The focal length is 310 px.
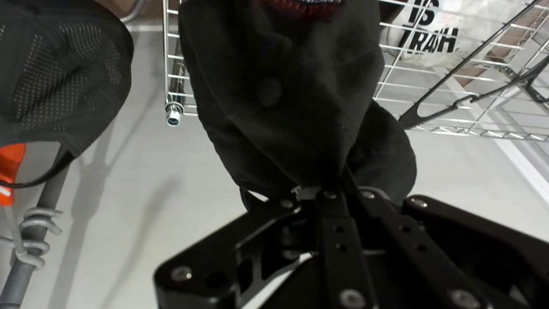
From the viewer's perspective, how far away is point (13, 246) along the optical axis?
481mm

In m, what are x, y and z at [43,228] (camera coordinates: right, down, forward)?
(-0.390, 0.123, 0.526)

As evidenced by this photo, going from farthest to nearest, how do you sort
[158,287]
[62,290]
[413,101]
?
[413,101] > [62,290] > [158,287]

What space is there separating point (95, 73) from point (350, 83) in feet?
0.95

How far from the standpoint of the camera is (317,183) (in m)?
0.15

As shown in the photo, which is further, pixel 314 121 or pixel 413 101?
pixel 413 101

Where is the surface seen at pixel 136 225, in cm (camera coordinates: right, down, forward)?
(-31.1, 15.8, 70.1)

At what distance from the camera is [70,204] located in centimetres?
72.3

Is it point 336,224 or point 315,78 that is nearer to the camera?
point 336,224

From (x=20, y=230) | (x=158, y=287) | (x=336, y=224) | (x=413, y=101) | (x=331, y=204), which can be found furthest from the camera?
(x=413, y=101)

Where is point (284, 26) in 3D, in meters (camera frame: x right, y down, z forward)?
(0.004, -0.063, 0.155)

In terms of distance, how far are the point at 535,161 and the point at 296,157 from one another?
42.86 inches

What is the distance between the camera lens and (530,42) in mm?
868

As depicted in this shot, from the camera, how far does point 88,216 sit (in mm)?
706

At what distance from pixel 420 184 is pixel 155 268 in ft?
2.23

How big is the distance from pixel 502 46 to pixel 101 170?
110.0cm

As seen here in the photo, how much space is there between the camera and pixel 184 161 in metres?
0.83

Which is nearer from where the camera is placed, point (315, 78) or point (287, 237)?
point (287, 237)

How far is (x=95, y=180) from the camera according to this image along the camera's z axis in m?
0.77

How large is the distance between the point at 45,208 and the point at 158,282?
58.3cm

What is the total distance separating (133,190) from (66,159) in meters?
0.45

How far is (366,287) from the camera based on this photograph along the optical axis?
72 millimetres

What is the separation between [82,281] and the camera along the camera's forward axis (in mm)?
613
